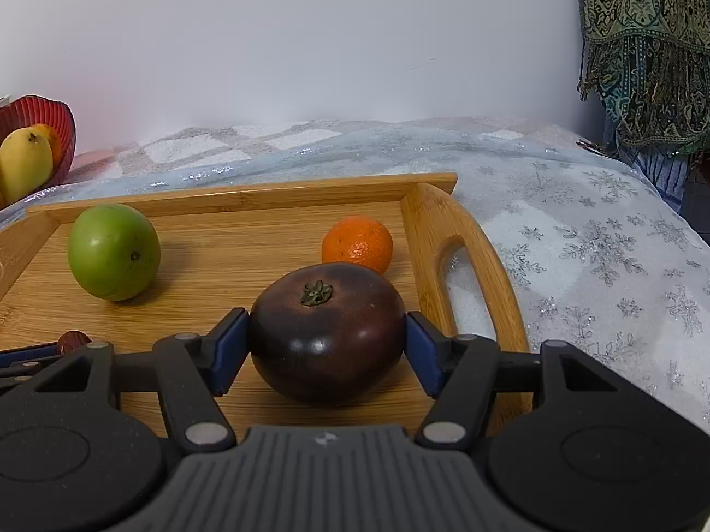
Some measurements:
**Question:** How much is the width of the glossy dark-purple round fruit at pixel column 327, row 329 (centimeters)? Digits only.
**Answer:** 5.2

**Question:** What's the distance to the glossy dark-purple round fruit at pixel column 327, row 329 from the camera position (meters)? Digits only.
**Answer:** 0.123

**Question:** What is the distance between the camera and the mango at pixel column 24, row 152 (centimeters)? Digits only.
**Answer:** 34.3

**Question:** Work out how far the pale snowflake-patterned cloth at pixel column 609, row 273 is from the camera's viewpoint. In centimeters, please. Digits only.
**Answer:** 22.2

